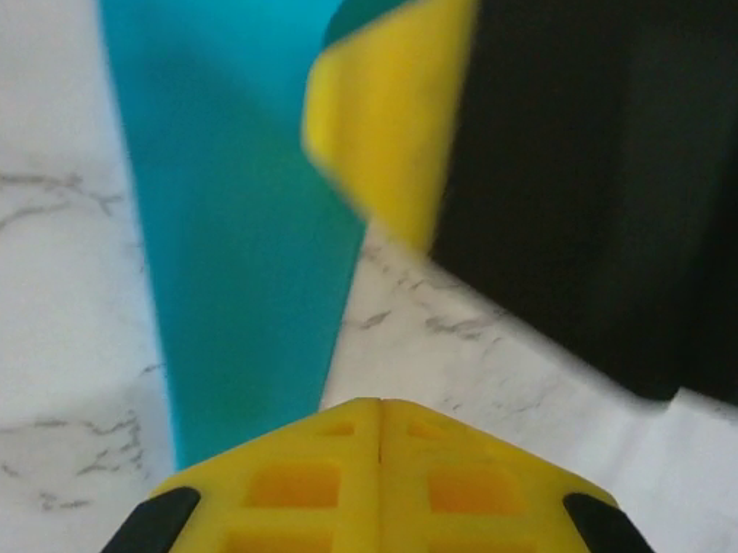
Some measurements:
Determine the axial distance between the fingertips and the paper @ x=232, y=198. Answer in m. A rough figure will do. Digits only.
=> 0.02
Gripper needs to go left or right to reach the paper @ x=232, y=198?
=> left
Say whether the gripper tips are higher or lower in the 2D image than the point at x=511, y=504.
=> higher
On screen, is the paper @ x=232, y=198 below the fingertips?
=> no
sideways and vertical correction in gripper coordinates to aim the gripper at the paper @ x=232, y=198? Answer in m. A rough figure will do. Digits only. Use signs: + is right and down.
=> -0.03, -0.03
